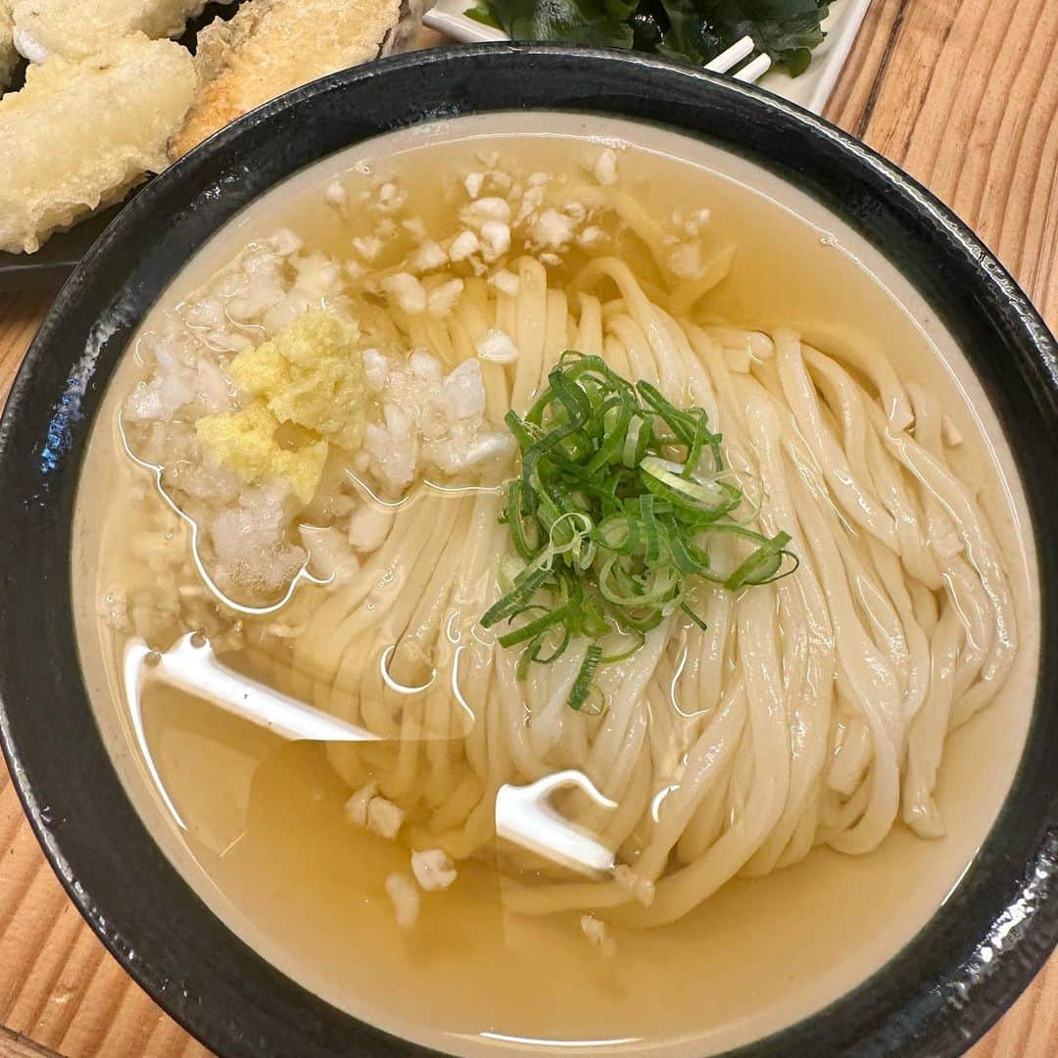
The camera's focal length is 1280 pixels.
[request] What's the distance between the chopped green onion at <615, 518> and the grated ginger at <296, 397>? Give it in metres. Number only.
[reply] 0.062
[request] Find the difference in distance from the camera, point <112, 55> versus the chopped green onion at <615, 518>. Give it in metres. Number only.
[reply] 0.072
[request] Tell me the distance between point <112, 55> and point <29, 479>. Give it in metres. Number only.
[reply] 0.126
